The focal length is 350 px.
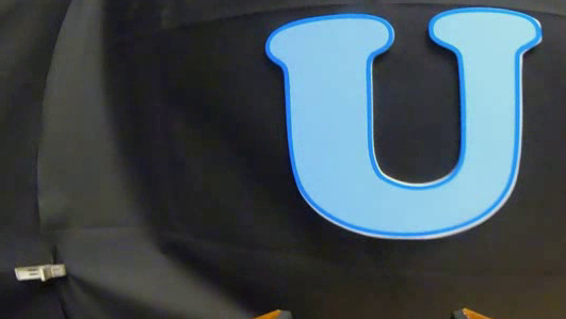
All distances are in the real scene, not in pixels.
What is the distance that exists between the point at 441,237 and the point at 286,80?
11.47 inches

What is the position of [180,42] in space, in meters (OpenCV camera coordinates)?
(-0.162, -0.196, 0.474)

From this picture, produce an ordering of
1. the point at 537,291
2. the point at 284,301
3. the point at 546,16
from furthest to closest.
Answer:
the point at 284,301 → the point at 537,291 → the point at 546,16

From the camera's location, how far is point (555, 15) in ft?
0.87

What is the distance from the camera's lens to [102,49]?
551 mm

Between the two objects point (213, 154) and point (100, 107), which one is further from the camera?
point (100, 107)

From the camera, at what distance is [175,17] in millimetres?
474

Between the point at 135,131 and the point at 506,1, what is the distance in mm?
572

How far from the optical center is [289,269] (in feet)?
1.58

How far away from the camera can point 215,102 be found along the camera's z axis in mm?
463

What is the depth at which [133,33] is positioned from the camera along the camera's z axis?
1.687ft

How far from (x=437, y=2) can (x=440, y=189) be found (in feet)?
0.82

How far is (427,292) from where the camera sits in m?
0.41

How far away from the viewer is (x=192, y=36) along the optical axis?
18.24 inches

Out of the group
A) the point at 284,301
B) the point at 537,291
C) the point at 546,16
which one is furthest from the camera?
the point at 284,301

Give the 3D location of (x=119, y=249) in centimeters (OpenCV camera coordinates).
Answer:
(-30.7, 17.3, 55.7)

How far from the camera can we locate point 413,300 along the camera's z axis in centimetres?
41.8

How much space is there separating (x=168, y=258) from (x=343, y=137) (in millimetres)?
404

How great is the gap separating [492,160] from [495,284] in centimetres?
19.9

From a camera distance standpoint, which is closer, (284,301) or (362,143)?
(362,143)

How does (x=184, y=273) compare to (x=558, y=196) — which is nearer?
(x=558, y=196)

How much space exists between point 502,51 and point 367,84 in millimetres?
162

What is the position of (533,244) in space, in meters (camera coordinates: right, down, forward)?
(0.305, 0.121, 0.328)
